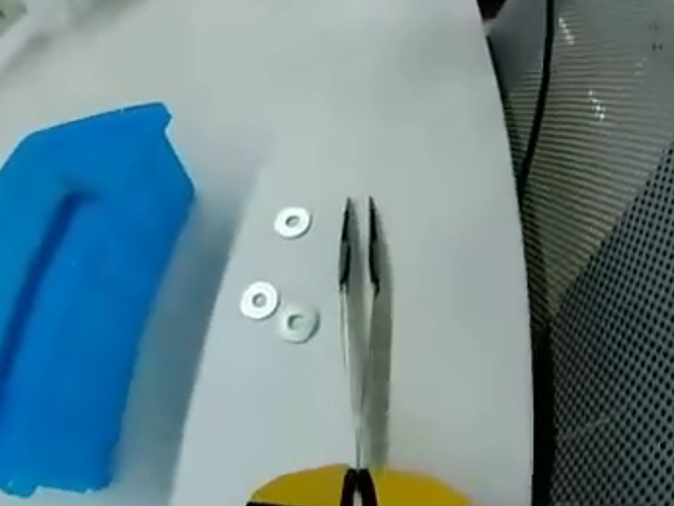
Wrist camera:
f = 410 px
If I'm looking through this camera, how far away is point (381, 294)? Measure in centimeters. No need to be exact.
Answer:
~16 cm
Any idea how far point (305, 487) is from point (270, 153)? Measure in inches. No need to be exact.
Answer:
~7 in
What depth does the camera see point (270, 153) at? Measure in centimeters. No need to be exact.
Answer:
~21 cm
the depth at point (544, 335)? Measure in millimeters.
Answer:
~168 mm
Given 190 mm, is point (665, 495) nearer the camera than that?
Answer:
Yep
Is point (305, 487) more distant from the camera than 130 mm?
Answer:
Nope
